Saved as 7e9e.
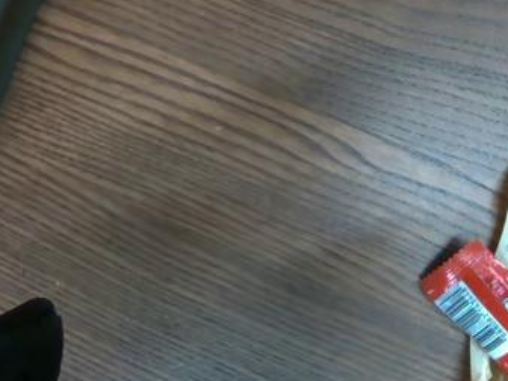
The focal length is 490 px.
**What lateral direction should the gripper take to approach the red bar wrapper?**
right

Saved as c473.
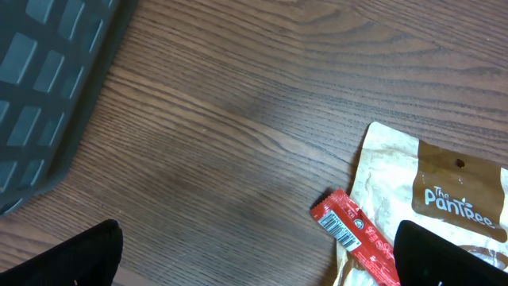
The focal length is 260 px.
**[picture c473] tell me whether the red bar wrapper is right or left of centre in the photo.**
right

